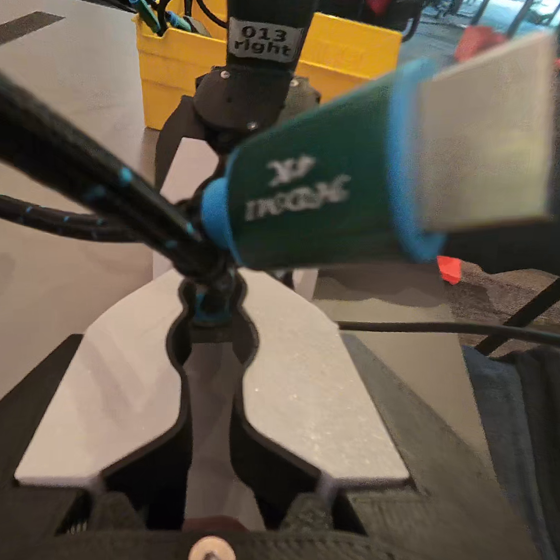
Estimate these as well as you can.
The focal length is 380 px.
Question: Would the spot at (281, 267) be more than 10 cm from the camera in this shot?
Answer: No.

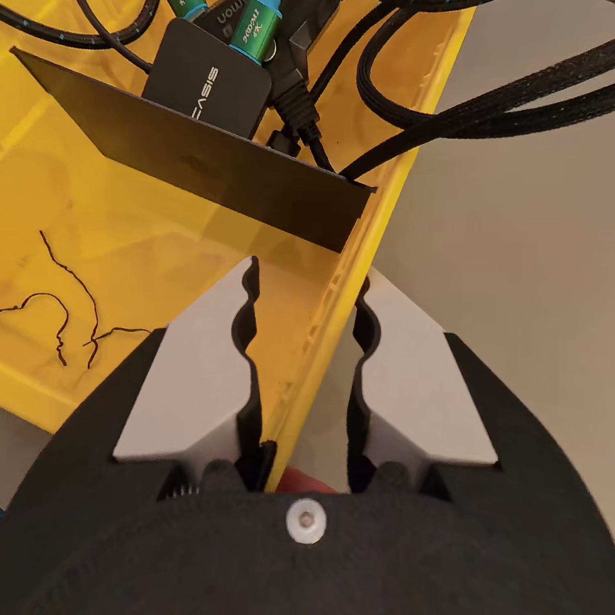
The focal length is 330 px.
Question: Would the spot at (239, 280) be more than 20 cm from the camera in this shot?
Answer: No.

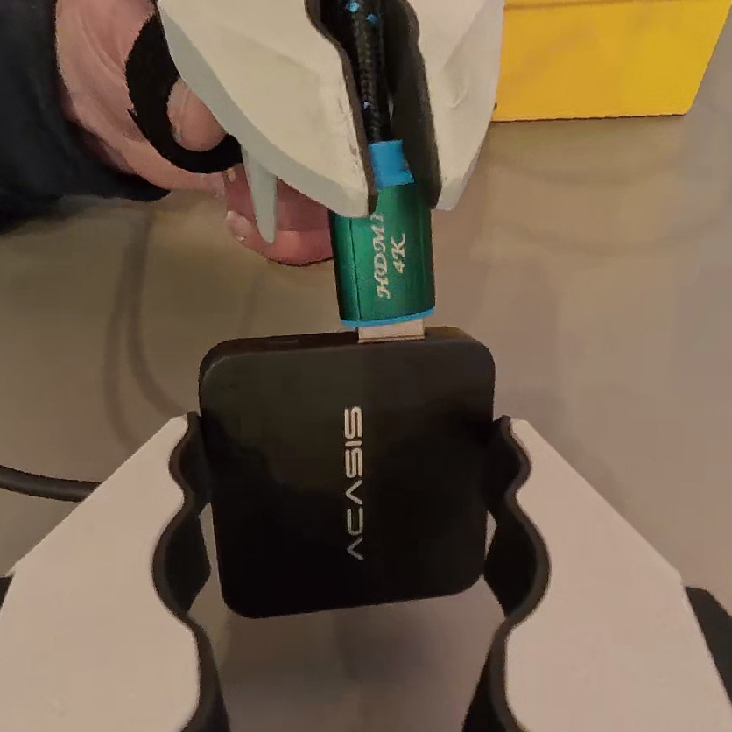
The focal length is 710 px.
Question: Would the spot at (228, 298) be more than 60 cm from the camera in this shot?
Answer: No.

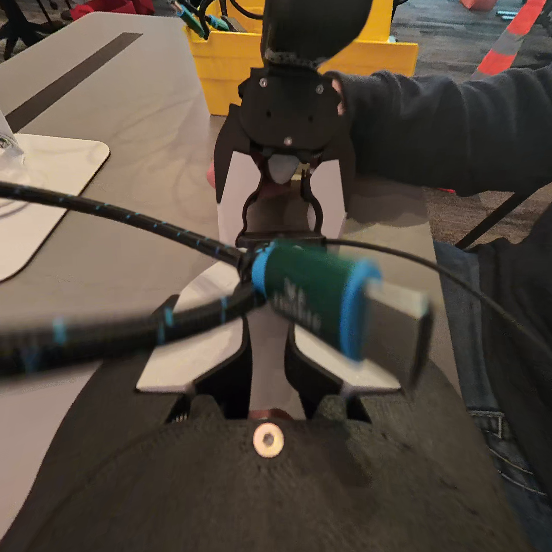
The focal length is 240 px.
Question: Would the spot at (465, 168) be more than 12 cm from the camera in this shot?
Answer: Yes.

